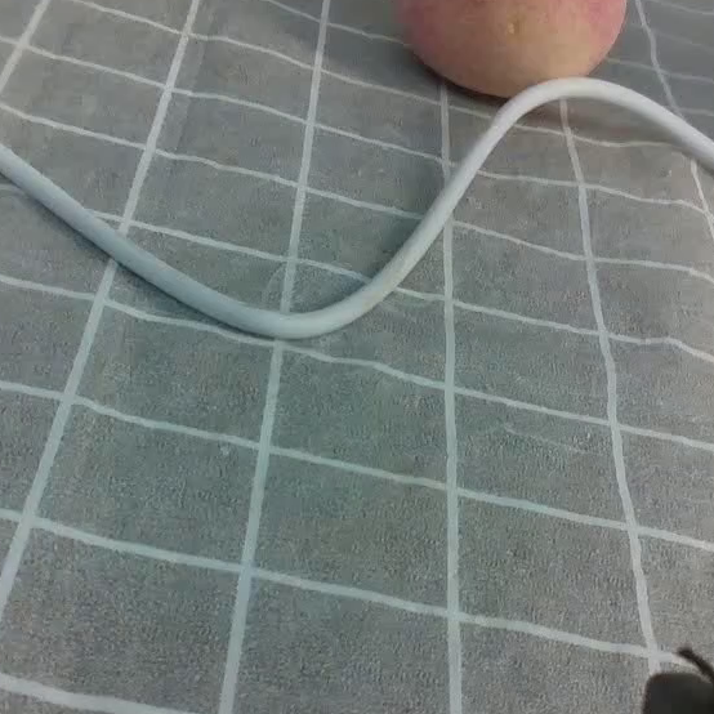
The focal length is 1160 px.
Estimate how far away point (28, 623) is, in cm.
22.0
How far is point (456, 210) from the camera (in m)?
0.37
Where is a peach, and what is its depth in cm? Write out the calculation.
Position in the image: (508, 26)
Edge pixels: (404, 39), (616, 39)
Size in the image = 616 − 404 = 212 px
True size ≈ 7.3 cm
Depth = focal length × true size ÷ size in the image = 1160 × 7.3 ÷ 212 = 39.9 cm
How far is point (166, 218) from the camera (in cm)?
32.2
